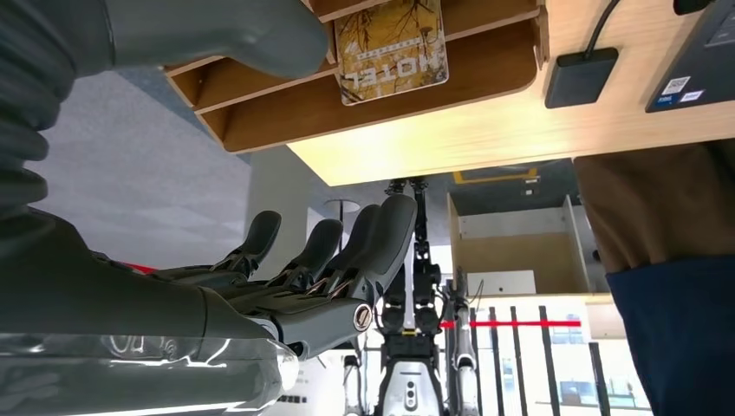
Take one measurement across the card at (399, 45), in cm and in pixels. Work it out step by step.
True size ~ 5.1 cm
Endpoints: (338, 60), (443, 35)
Apparent size = sqrt((443 - 338)**2 + (60 - 35)**2) = 108 px
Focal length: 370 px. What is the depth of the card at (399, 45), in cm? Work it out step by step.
Distance = focal length * true size / apparent size = 370 * 5.1 / 108 = 17.5 cm
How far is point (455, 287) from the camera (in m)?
1.96
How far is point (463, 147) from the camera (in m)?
0.49
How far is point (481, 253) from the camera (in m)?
2.58
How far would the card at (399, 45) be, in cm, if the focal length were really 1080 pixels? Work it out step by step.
Distance = focal length * true size / apparent size = 1080 * 5.1 / 108 = 51.0 cm
